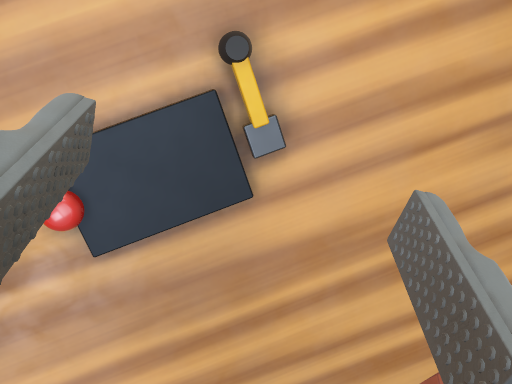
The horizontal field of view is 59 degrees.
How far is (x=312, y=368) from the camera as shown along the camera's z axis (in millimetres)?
478

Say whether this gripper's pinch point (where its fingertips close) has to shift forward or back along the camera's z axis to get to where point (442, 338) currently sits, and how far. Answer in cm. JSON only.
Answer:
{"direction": "back", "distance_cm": 3.4}

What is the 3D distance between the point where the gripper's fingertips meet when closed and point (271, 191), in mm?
270

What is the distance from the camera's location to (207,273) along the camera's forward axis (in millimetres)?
427

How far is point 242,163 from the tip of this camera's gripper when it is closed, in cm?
25.9

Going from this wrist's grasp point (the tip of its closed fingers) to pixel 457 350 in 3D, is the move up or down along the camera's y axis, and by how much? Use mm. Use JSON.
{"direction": "down", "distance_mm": 42}

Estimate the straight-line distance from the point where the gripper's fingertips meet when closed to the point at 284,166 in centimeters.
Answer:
26.7

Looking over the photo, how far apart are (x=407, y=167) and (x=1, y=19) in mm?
366

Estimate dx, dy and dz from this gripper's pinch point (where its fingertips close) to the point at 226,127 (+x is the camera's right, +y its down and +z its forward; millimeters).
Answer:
(-24, -49, 234)

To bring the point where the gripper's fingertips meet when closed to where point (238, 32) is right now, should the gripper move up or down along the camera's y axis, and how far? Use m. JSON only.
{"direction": "up", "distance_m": 0.118}

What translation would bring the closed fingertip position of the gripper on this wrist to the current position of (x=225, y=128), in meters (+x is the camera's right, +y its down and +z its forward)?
(-0.025, -0.048, 0.235)

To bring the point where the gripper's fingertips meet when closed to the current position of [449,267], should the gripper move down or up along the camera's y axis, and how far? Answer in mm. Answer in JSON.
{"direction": "down", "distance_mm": 25}

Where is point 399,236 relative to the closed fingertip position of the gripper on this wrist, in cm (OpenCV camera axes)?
(4.8, 2.0, 0.2)

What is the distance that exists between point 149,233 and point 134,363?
0.463 ft

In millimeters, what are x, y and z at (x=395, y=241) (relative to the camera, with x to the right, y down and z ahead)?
(47, 17, 151)

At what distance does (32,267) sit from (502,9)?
478 mm

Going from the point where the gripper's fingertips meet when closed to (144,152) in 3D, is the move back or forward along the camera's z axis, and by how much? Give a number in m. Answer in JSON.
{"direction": "forward", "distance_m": 0.228}

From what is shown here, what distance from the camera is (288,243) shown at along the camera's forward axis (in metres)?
0.433

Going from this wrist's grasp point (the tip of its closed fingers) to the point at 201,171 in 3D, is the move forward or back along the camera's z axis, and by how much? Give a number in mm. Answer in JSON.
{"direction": "forward", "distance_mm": 241}

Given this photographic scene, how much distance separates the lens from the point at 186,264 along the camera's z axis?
0.421m
